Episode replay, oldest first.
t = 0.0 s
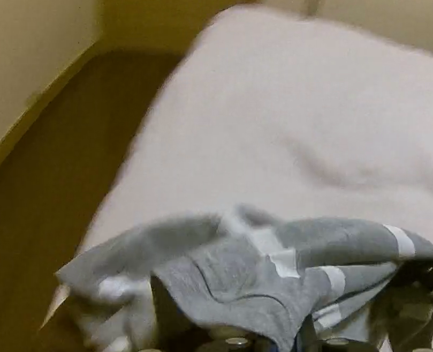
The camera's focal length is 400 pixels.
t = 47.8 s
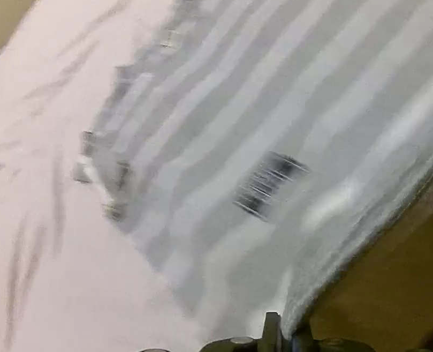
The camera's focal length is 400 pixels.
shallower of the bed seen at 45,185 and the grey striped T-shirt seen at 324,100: The grey striped T-shirt
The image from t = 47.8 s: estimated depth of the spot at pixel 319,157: 0.32 m
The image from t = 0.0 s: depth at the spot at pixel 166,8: 1.99 m
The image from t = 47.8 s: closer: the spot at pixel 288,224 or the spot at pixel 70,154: The spot at pixel 288,224
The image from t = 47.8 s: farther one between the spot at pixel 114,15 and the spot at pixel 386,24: The spot at pixel 114,15
